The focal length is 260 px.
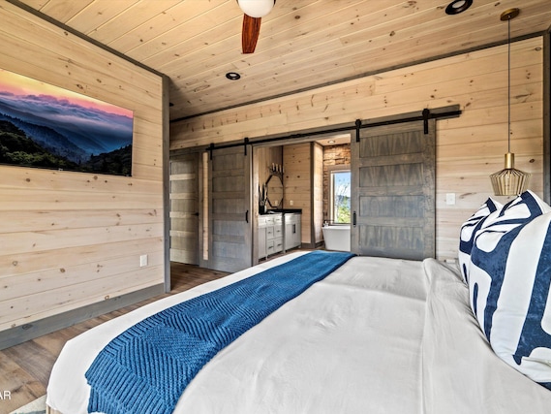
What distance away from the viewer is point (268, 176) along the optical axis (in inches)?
239

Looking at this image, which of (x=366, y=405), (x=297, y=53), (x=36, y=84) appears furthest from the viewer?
(x=297, y=53)

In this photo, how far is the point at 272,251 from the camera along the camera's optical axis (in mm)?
5110

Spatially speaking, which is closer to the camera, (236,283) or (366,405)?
(366,405)

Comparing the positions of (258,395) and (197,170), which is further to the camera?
(197,170)

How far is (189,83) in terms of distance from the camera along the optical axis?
3.46 meters

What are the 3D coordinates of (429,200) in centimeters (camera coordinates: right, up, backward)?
(168, 7, -281)

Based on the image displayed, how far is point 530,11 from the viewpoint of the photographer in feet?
7.00

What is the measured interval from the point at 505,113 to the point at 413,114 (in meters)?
0.80

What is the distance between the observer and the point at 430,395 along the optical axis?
0.59 meters

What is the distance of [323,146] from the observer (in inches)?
262

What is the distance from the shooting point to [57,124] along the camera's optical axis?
2295mm

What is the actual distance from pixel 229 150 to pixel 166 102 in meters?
1.17

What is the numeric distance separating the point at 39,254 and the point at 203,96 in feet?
9.02

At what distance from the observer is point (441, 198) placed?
109 inches

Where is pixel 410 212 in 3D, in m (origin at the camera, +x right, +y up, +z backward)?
(1.52, -0.06, -2.92)

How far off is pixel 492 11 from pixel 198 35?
8.37ft

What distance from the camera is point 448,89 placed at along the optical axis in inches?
108

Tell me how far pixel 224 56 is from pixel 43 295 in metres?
2.84

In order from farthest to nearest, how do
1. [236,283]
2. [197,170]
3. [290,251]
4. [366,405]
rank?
1. [290,251]
2. [197,170]
3. [236,283]
4. [366,405]

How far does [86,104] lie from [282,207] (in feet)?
15.0

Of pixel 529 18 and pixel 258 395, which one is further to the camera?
pixel 529 18

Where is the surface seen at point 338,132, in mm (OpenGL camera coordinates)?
(810, 958, -3330)
